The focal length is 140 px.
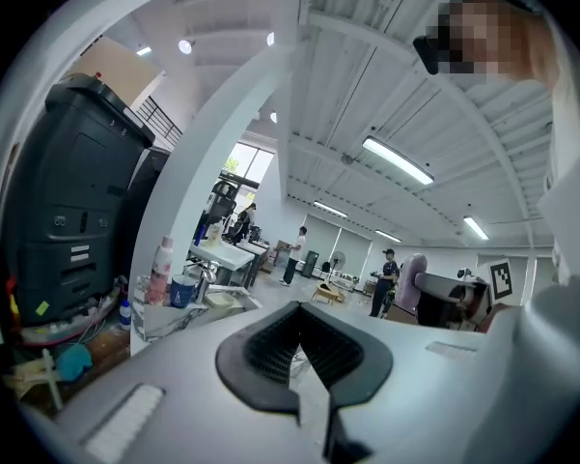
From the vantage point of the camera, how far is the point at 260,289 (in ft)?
8.638

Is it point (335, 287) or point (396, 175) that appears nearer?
point (396, 175)

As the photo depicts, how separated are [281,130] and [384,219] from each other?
3.874 metres

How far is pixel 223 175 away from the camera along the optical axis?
17.598ft

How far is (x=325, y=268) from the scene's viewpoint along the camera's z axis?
4.557m

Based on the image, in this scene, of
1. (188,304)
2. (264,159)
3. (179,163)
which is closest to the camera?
(188,304)

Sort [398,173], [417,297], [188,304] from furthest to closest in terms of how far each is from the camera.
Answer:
[398,173]
[188,304]
[417,297]

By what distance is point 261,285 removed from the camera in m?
2.835

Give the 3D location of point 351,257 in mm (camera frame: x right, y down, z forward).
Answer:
(1990, 829, 4437)

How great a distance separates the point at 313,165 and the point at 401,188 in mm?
1882

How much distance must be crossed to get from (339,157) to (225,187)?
1.900 meters

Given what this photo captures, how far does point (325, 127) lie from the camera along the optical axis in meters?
1.852

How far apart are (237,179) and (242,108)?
511.5 centimetres

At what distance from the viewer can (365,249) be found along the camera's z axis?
172.48 inches

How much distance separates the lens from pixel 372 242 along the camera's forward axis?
14.108ft

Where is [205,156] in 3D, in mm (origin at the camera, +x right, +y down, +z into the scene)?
(-423, -375, 625)

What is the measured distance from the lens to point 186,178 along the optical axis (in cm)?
61.2

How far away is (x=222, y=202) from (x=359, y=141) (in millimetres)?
1884

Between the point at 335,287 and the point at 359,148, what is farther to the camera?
the point at 335,287

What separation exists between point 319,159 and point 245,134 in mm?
4301

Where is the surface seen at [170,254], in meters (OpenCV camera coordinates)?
(-0.334, 0.062, 0.343)

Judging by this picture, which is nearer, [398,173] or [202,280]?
[202,280]

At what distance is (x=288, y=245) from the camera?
472.2 centimetres
